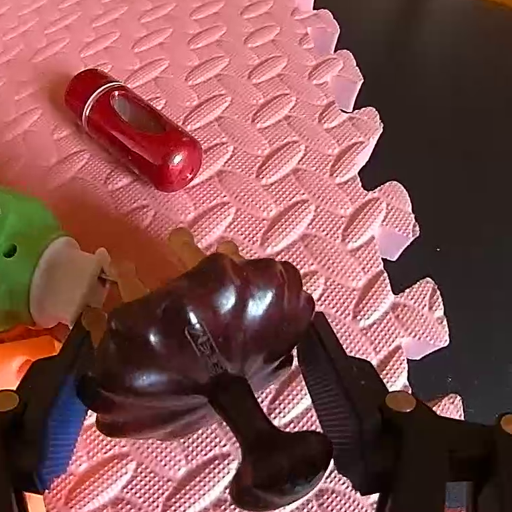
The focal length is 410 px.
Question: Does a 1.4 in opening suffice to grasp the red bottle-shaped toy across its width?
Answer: Yes.

